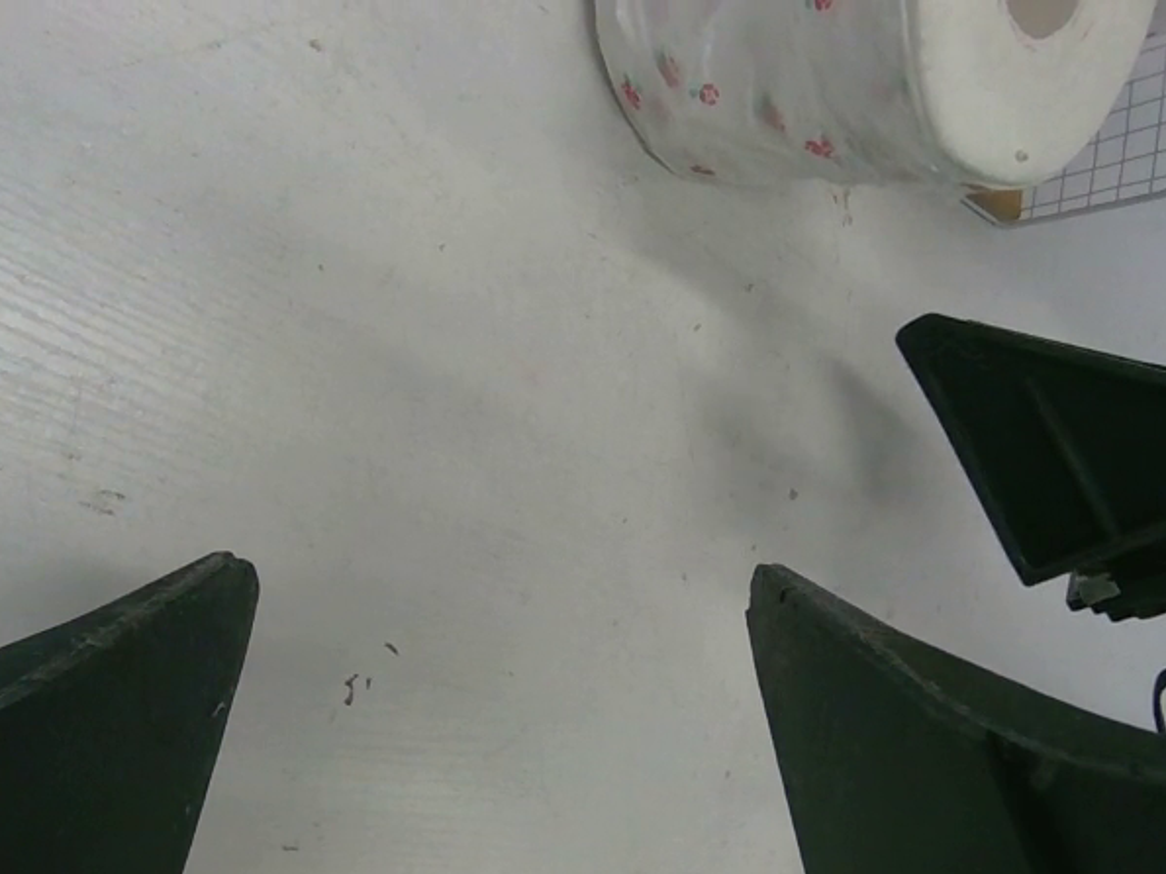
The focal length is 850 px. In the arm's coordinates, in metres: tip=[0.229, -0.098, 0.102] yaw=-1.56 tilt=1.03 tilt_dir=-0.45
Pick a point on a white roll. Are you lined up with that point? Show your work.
White roll: at (777, 89)
Going straight down, the gripper lands at: (295, 540)
Offset right in the image ≈ 0.105 m
Offset up in the image ≈ 0.123 m
Image right, in the arm's axes = (cos(yaw), sin(yaw)) = (cos(-1.56), sin(-1.56)) = (0.011, -1.000)
Image up, in the arm's axes = (-sin(yaw), cos(yaw)) = (1.000, 0.011)
Move = offset right × image right + offset up × image up = 0.105 × (0.011, -1.000) + 0.123 × (1.000, 0.011) = (0.124, -0.104) m
Goal = tip + move = (0.229, -0.098) + (0.124, -0.104) = (0.353, -0.202) m
Distance to move = √(0.124² + (-0.104)²) = 0.162 m
Lined up (within 0.02 m)? 0.162 ≥ 0.02, so no
